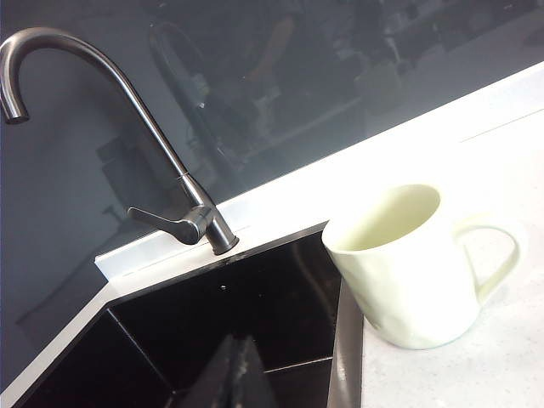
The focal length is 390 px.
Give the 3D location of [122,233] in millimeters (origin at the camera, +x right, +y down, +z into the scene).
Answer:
(-313, 62, 788)

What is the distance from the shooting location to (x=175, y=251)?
755mm

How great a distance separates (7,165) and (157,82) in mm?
394

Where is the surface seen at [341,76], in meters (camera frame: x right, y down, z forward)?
(0.095, -0.186, 0.571)

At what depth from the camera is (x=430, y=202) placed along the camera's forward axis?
266 millimetres

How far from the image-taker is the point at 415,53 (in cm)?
53.9

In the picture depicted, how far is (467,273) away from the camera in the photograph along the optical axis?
260mm

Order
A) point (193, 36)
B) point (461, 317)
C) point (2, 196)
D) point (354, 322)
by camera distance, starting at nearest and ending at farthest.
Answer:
point (461, 317), point (354, 322), point (193, 36), point (2, 196)

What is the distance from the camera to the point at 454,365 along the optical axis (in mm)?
249

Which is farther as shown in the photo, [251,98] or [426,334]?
[251,98]

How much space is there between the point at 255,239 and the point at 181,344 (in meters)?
0.22

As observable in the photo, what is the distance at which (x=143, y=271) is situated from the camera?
0.78m

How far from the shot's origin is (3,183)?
0.80 meters

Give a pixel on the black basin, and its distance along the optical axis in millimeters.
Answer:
[213,332], 623 millimeters

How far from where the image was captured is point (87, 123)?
69.8cm

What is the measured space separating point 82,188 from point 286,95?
0.45 meters

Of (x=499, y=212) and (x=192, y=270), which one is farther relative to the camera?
(x=192, y=270)

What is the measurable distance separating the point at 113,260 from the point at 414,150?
0.62 meters
